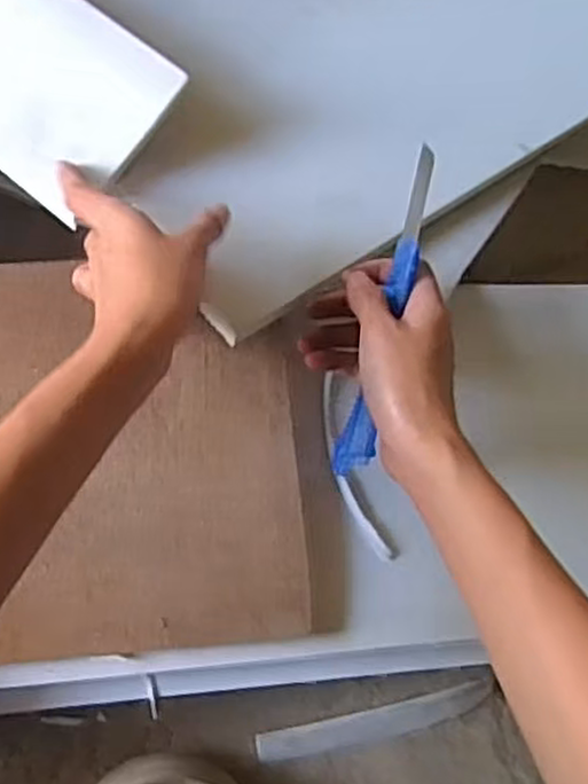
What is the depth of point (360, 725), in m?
0.561
